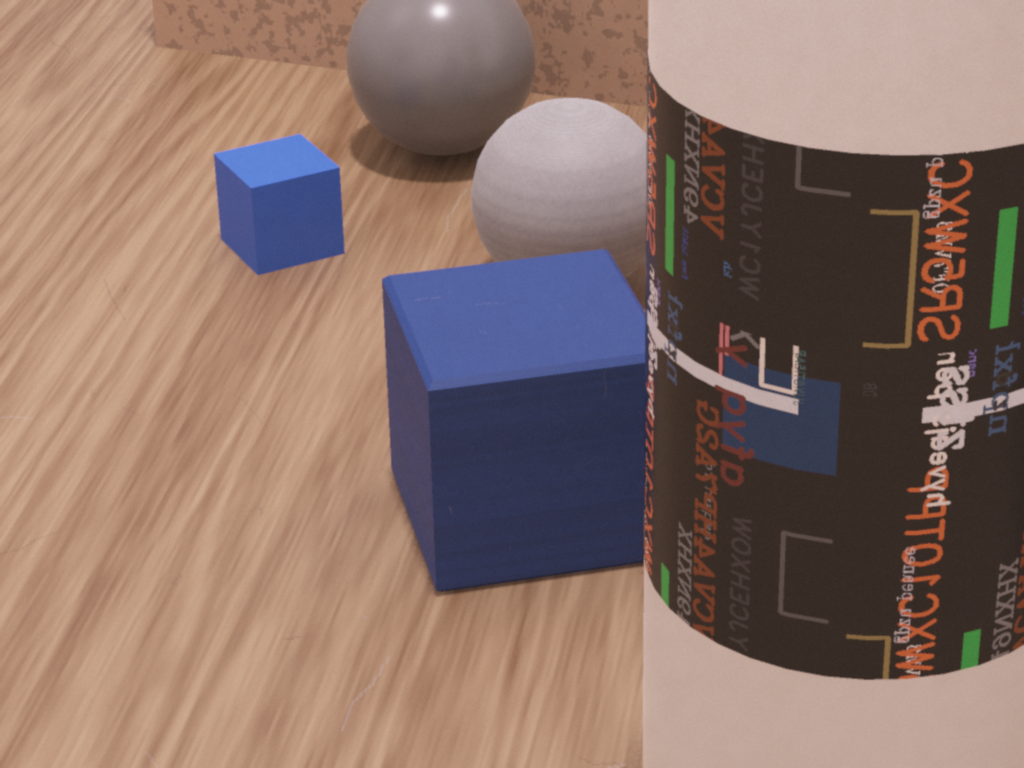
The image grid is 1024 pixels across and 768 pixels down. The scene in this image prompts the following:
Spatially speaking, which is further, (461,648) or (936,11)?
(461,648)

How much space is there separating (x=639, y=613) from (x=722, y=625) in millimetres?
79

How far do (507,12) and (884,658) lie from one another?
261 mm

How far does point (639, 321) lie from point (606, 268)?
0.066ft

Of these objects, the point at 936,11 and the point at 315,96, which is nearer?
the point at 936,11

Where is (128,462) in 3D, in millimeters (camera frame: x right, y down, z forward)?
(-70, 14, 457)

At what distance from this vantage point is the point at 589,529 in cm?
41.8

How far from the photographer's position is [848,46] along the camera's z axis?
0.29 metres

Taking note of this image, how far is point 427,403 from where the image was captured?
40.0cm

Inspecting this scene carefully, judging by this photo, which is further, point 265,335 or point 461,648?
point 265,335

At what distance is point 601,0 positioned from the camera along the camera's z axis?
1.922 ft

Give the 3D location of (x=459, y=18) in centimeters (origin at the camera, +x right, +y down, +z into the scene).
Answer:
(-1.1, -8.0, 54.6)

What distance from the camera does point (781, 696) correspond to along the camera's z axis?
1.092ft

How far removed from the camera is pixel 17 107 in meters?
0.60

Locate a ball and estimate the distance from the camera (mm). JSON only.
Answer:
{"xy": [440, 70], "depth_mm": 545}

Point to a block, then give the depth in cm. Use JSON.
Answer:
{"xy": [518, 416], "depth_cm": 40.4}

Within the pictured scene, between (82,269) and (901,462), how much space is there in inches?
10.14

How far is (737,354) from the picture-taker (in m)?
0.31

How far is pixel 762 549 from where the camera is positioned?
1.061 feet
